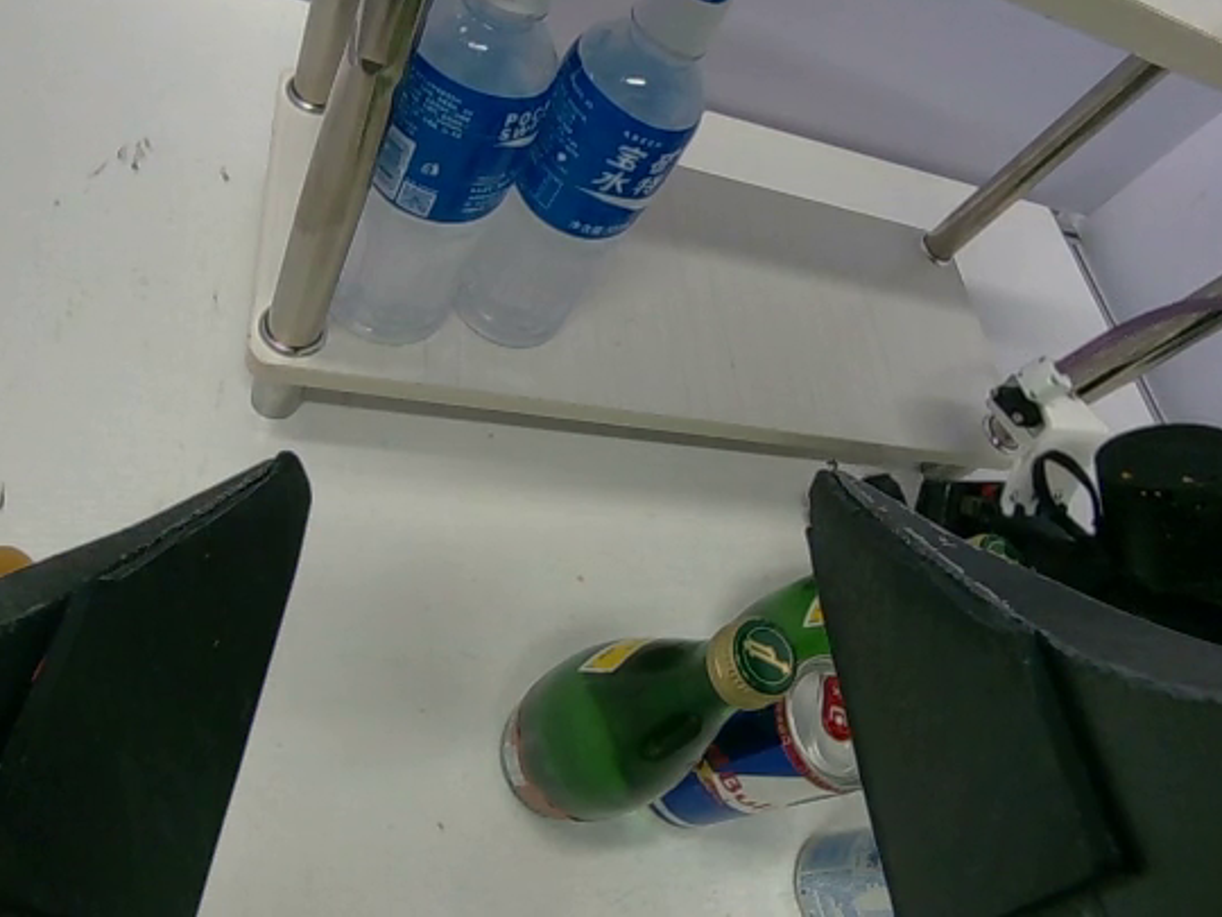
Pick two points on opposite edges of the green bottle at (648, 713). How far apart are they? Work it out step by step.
Actual span ≈ 5.7 cm
Edges: (599, 648), (689, 767)
Apparent span = √((689 − 599)² + (767 − 648)²) = 149 px
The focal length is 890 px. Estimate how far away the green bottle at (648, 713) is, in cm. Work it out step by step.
Distance = focal length × actual span ÷ apparent span = 890 × 5.7 ÷ 149 = 34.0 cm
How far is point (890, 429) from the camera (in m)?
0.557
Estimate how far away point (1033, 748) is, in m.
0.072
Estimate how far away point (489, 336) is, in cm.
45.8
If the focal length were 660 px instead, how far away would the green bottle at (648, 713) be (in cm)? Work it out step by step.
Distance = focal length × actual span ÷ apparent span = 660 × 5.7 ÷ 149 = 25.2 cm
